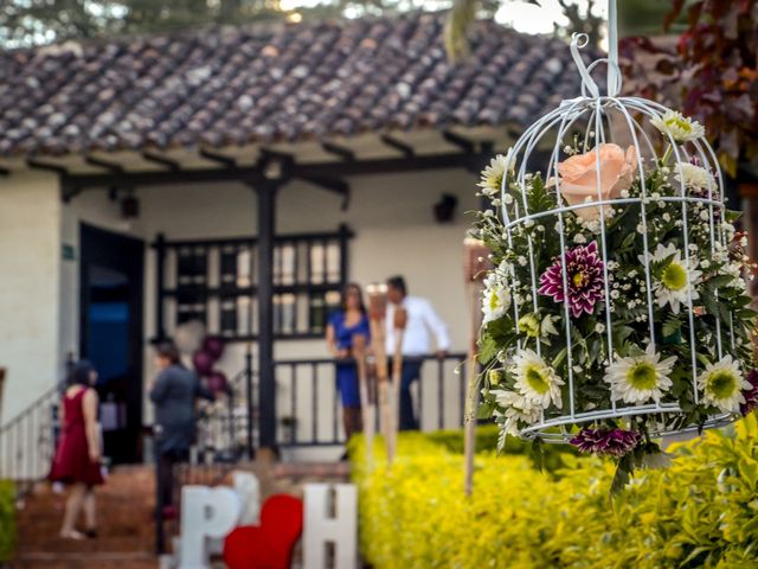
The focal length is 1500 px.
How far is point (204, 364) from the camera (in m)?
16.20
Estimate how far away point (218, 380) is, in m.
16.03
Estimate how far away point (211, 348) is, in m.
16.39
